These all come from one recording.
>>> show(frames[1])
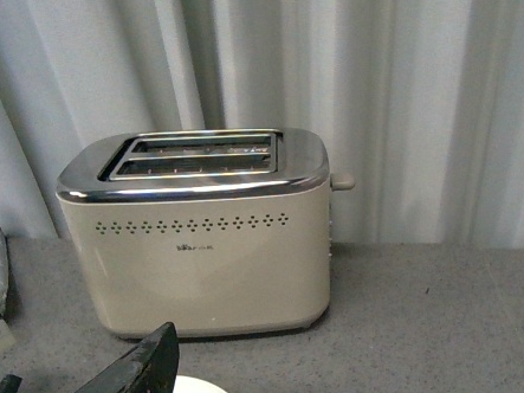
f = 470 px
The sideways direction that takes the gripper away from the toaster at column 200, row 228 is right.
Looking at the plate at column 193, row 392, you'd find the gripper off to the right in this shot.
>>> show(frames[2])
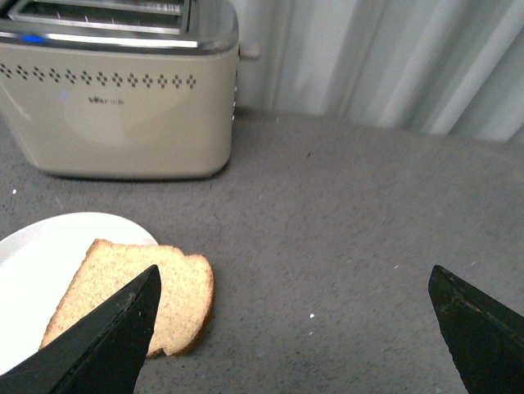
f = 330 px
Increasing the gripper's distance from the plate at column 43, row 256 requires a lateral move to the right.
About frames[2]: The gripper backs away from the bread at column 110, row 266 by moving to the right.
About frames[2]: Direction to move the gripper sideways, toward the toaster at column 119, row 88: left.
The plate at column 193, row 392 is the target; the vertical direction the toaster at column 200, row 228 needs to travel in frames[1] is down.
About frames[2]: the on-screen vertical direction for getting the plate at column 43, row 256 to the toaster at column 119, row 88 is up
